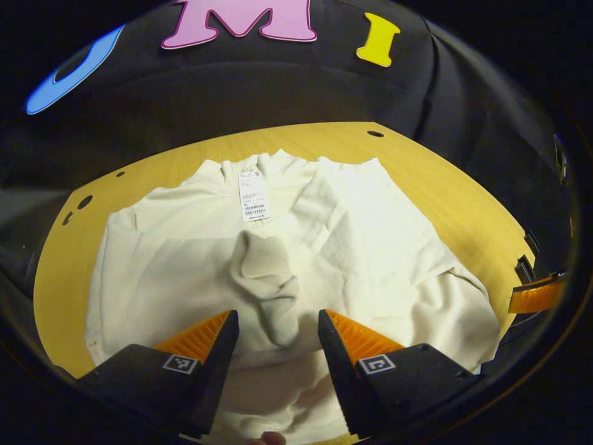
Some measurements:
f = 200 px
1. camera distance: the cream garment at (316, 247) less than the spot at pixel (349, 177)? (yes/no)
Yes
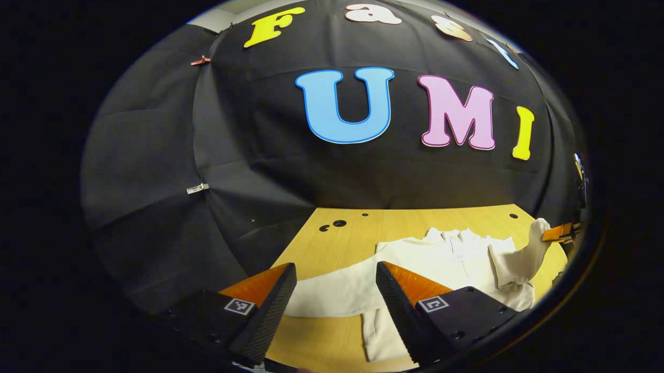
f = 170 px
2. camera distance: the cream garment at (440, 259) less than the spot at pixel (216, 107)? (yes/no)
Yes
